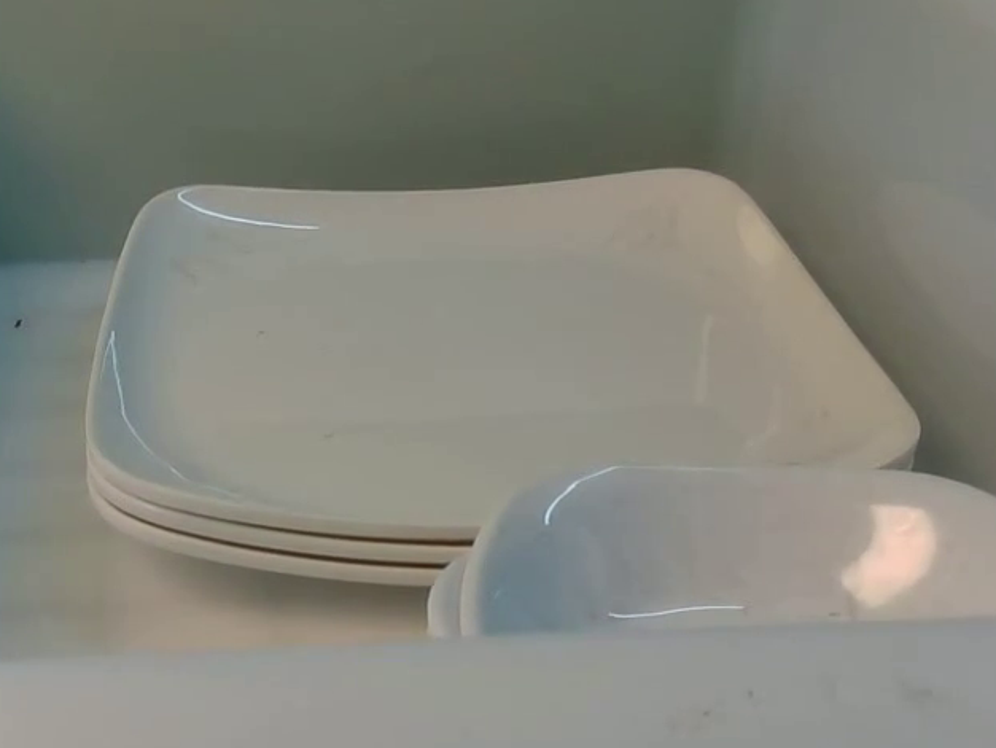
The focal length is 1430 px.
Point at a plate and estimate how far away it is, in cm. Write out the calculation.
Position in the image: (381, 355)
Opposite edges: (95, 372), (861, 345)
Span in pixels = √((861 − 95)² + (372 − 345)²) = 766 px
Real span ≈ 23.9 cm
Depth = focal length × real span / span in pixels = 1430 × 23.9 / 766 = 44.6 cm
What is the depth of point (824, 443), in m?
0.421
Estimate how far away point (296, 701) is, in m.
0.147
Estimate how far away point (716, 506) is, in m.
0.345
